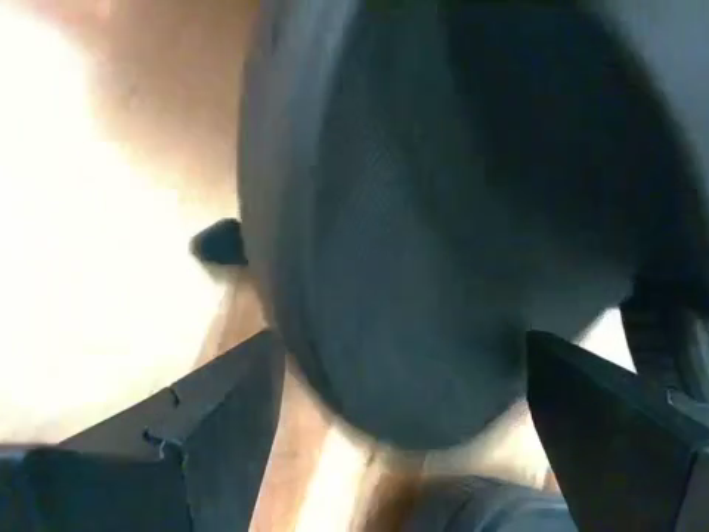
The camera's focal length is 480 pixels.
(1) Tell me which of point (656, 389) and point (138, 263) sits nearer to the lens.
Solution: The closer one is point (656, 389).
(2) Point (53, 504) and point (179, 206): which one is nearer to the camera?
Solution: Point (53, 504), by the look of it.
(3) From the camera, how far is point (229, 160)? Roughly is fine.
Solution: It's roughly 4 inches from the lens.
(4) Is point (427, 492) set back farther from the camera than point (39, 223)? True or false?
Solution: True.
